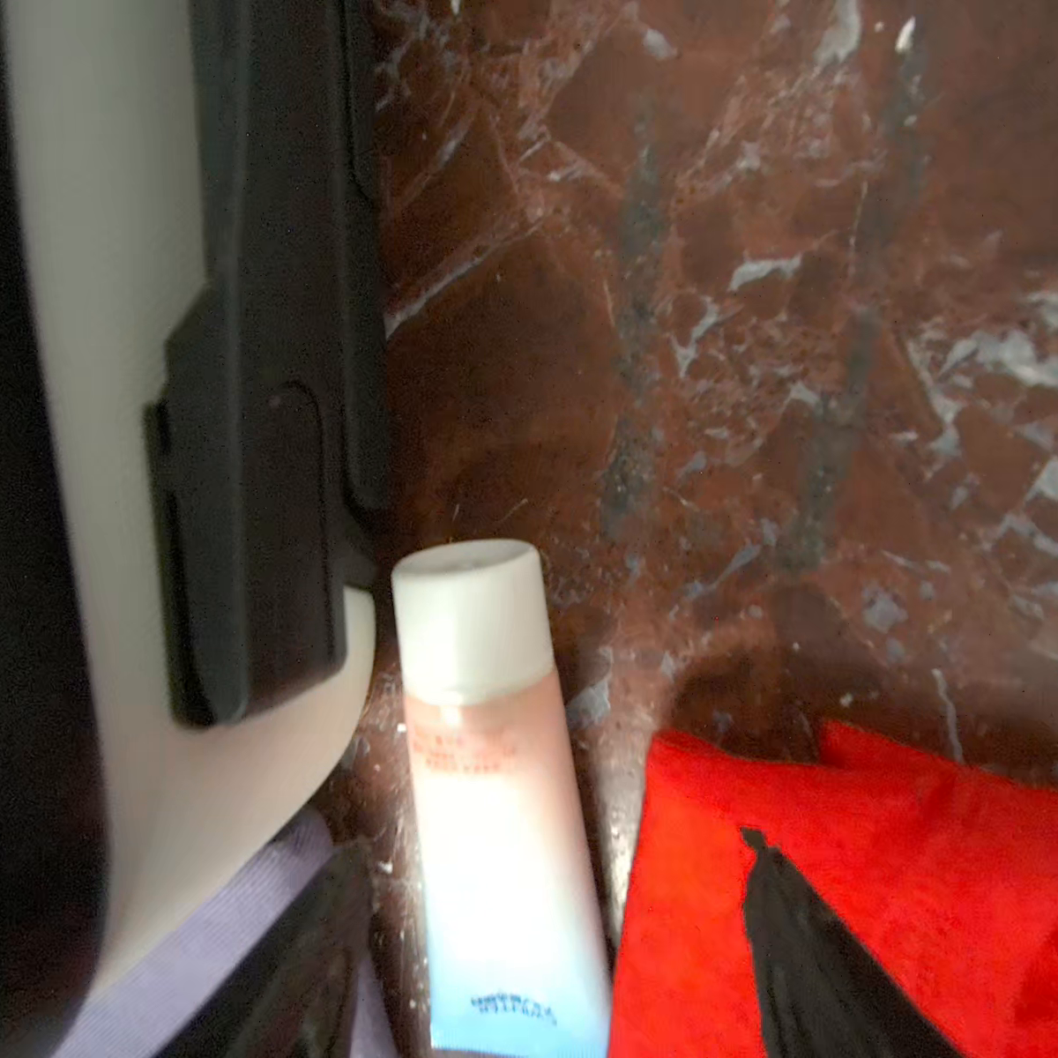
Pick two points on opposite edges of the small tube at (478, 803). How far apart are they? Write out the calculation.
Actual size ≈ 3.7 cm
Edges: (415, 809), (576, 796)
Size in the image = √((576 − 415)² + (809 − 796)²) = 162 px
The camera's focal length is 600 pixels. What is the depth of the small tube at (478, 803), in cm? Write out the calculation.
Depth = focal length × actual size ÷ size in the image = 600 × 3.7 ÷ 162 = 13.7 cm
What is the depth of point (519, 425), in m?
0.15
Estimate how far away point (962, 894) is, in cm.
11.1
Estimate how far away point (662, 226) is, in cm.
13.6
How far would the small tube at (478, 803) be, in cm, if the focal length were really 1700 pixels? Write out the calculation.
Depth = focal length × actual size ÷ size in the image = 1700 × 3.7 ÷ 162 = 38.8 cm
